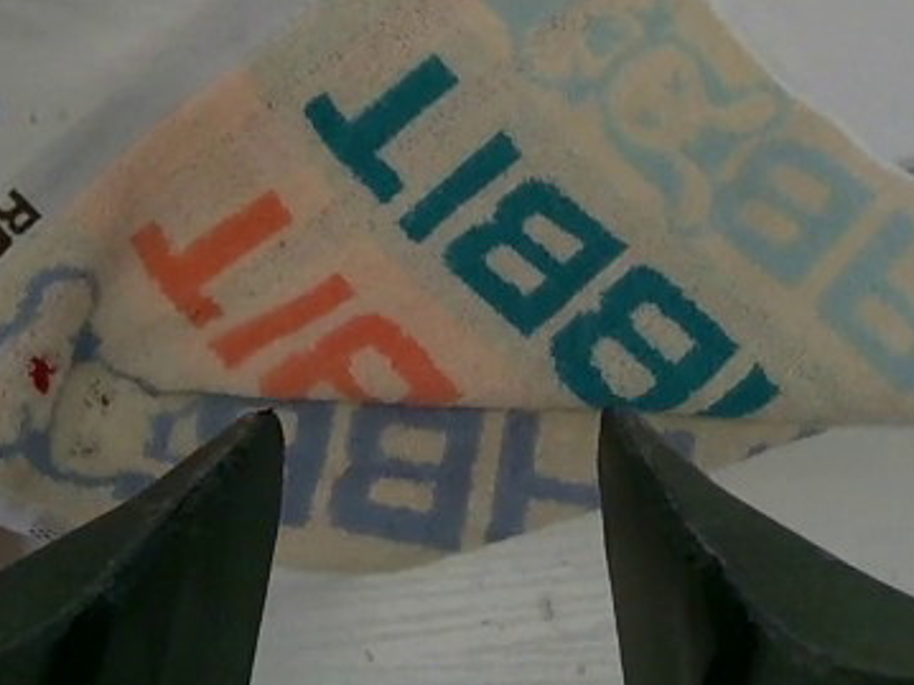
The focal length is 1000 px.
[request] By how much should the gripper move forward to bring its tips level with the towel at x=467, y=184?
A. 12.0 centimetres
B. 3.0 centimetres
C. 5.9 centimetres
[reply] A
